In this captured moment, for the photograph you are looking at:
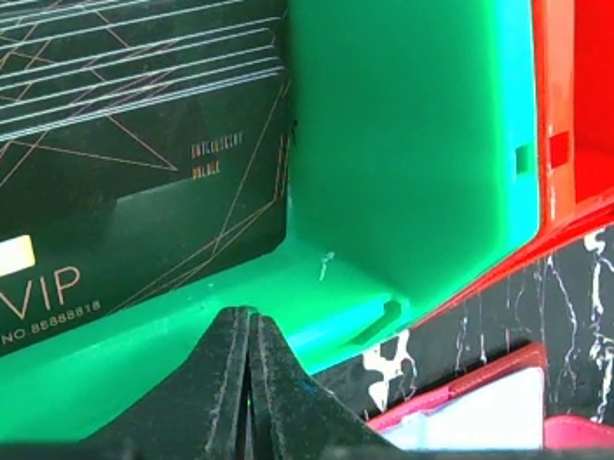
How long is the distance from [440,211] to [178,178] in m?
0.062

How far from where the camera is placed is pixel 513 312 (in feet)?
0.916

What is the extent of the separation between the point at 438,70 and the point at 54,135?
3.27 inches

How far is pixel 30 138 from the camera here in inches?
5.65

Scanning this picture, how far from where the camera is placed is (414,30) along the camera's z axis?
146mm

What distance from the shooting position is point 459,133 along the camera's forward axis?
0.474 feet

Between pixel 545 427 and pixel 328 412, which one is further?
pixel 545 427

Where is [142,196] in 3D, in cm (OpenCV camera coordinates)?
(-3.9, -0.8, 16.1)

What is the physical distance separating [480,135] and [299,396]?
7.1 centimetres

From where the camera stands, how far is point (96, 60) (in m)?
0.148

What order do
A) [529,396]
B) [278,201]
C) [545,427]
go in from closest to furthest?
1. [278,201]
2. [529,396]
3. [545,427]

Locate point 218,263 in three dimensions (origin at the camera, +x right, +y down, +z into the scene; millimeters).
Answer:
(-24, 9, 180)

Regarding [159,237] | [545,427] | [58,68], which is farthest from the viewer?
[545,427]

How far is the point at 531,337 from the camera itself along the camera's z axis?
28.9cm

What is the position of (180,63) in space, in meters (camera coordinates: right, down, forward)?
(-0.030, -0.039, 0.160)

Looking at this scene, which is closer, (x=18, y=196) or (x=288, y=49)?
(x=18, y=196)

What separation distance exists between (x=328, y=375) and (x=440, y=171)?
9.7 centimetres

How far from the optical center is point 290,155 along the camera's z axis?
0.611 feet

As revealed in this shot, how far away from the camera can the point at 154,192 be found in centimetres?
16.2

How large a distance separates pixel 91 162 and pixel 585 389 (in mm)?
261

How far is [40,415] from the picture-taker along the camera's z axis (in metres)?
0.127

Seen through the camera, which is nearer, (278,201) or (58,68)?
(58,68)

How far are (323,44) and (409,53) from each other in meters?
0.027
